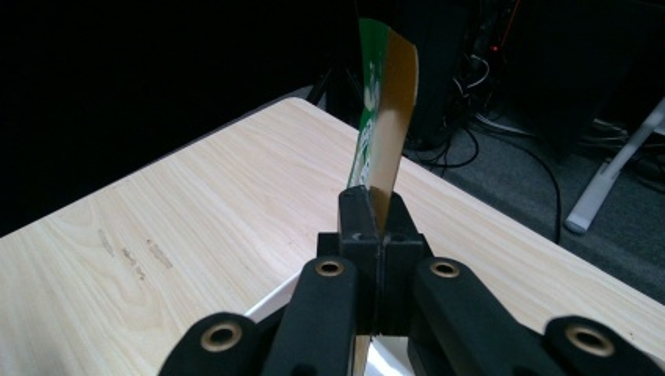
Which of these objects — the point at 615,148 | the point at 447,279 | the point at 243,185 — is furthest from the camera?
the point at 615,148

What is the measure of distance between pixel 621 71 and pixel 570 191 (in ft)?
1.533

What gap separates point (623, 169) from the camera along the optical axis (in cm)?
141.9

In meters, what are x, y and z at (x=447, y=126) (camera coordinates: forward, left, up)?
(1.454, -0.494, 0.264)

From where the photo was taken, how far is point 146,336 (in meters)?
0.301

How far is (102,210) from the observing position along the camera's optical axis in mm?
398

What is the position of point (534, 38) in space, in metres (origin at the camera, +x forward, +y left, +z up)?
(1.346, -0.803, 0.595)

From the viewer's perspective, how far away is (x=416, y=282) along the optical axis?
7.0 centimetres

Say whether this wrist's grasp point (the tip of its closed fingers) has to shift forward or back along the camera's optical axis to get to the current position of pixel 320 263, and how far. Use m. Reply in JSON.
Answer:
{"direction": "back", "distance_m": 0.040}

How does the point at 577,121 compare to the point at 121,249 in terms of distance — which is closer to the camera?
the point at 121,249

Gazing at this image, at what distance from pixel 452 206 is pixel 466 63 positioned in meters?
1.230

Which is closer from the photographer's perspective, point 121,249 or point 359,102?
point 121,249

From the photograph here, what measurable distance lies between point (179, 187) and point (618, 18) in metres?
1.309

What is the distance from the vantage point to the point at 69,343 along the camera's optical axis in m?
0.296

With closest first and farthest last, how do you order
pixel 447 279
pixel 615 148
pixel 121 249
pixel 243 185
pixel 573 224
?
pixel 447 279 < pixel 121 249 < pixel 243 185 < pixel 573 224 < pixel 615 148

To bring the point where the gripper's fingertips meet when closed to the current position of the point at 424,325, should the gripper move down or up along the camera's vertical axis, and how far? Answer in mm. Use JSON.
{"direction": "down", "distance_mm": 22}

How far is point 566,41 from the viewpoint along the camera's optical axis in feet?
3.950

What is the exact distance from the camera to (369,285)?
7.9 cm

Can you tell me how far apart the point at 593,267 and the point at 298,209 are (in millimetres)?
322

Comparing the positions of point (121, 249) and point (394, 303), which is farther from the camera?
point (121, 249)

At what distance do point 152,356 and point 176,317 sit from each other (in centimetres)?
3.5

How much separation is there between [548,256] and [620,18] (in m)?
1.077

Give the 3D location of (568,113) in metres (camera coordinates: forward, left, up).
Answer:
(1.265, -0.884, 0.278)

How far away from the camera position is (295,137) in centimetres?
49.7

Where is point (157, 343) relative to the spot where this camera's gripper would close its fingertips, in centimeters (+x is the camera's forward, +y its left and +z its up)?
(18.4, 16.2, -13.0)

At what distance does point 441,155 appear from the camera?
145.8 centimetres

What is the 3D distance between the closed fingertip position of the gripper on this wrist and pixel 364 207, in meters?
0.018
